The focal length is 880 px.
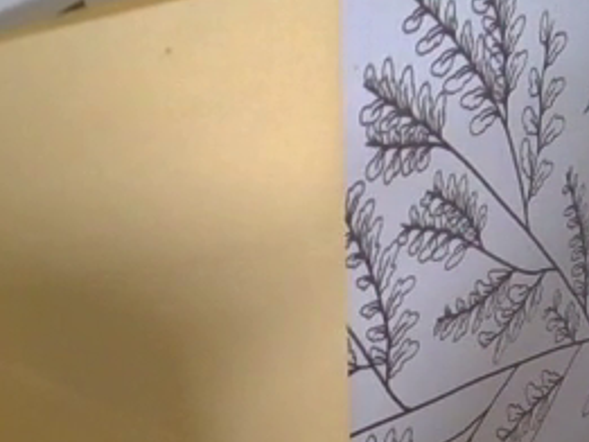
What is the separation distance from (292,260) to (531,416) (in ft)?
0.224

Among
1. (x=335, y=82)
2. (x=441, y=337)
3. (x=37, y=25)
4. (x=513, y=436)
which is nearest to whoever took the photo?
(x=37, y=25)

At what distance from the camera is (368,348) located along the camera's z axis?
98 mm

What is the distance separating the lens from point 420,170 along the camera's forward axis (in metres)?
0.097

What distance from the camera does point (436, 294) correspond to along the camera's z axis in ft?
0.347

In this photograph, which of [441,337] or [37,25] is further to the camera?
[441,337]

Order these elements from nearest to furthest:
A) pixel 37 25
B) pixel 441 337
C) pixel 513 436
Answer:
pixel 37 25 → pixel 441 337 → pixel 513 436

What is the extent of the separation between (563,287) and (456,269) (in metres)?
0.031

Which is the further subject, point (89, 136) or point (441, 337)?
point (441, 337)

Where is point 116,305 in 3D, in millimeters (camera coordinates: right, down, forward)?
(-14, 7, 68)

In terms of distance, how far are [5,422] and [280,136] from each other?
34 mm

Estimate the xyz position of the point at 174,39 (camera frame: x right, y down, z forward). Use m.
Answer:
(-0.009, -0.013, 0.067)

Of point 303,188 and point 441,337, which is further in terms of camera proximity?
point 441,337

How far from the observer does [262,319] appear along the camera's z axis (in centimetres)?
8.2

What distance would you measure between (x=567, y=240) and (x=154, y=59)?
81 millimetres

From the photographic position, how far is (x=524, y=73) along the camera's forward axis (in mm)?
109

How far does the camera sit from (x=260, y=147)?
7.7 centimetres

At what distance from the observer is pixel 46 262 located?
63mm

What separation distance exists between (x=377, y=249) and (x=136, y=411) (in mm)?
34

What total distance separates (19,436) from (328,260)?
3.6 cm

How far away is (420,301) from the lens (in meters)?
0.104

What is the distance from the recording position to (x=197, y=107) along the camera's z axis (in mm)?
70

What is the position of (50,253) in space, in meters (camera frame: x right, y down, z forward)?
(-0.018, 0.002, 0.063)
